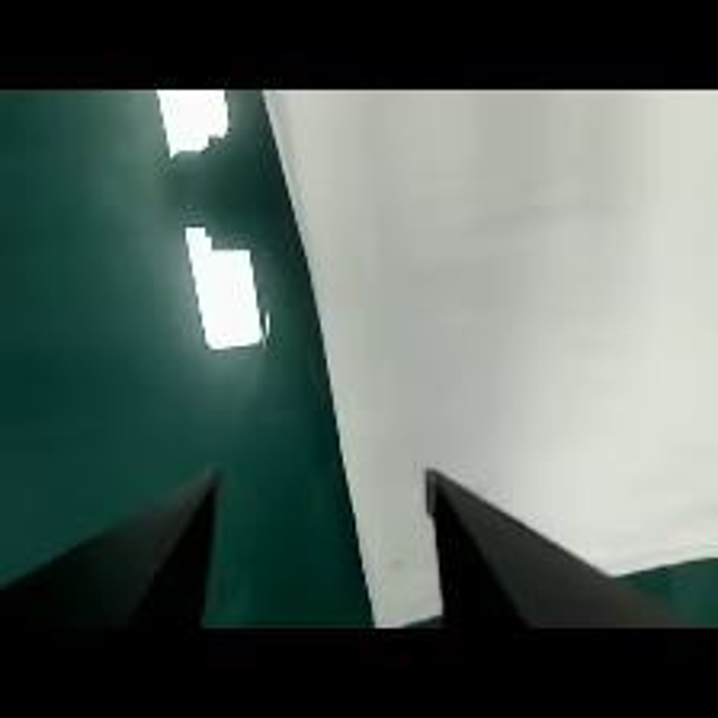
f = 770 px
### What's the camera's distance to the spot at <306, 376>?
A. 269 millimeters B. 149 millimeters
A.

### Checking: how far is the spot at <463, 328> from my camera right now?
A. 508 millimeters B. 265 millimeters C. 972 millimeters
B.

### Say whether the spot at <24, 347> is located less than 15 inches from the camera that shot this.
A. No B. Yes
B.

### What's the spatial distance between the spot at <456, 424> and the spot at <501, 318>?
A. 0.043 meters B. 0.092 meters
A.

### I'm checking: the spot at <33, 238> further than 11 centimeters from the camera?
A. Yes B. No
A.

